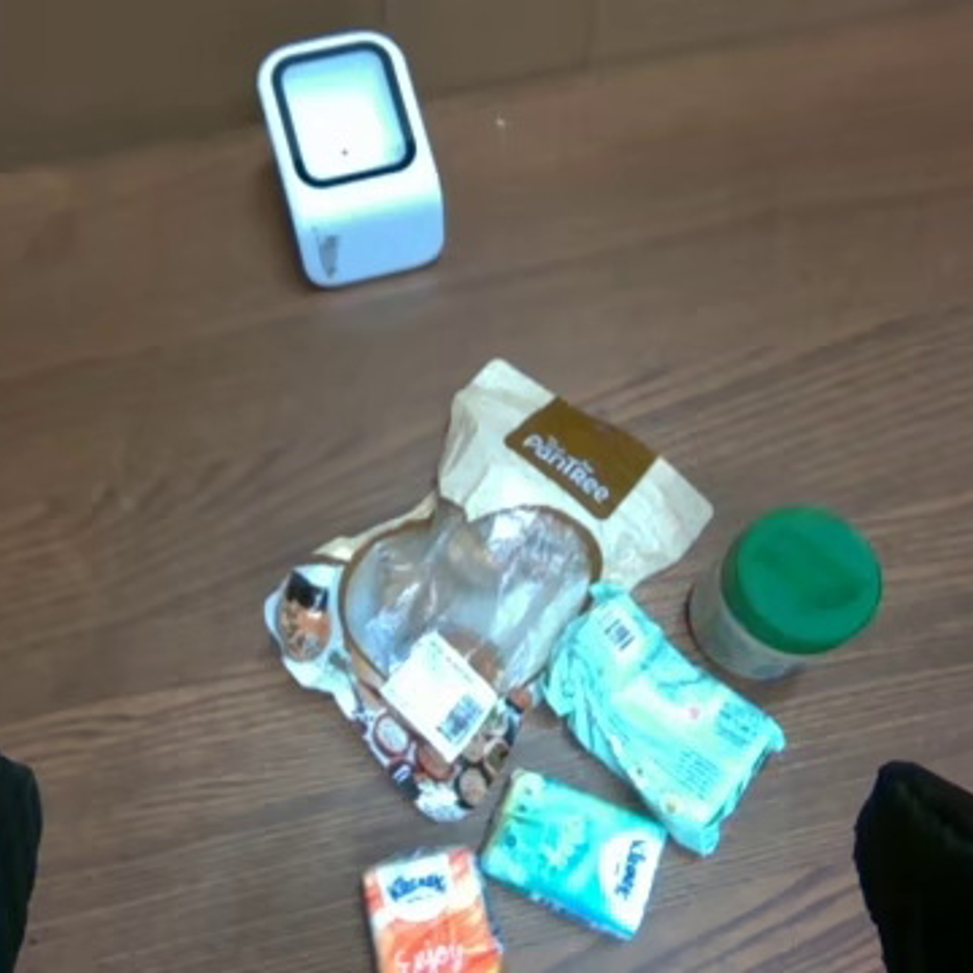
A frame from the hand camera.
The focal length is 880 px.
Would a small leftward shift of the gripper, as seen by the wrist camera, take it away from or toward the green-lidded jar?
away from
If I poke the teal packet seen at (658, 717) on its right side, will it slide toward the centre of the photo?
yes
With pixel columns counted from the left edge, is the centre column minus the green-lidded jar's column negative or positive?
negative
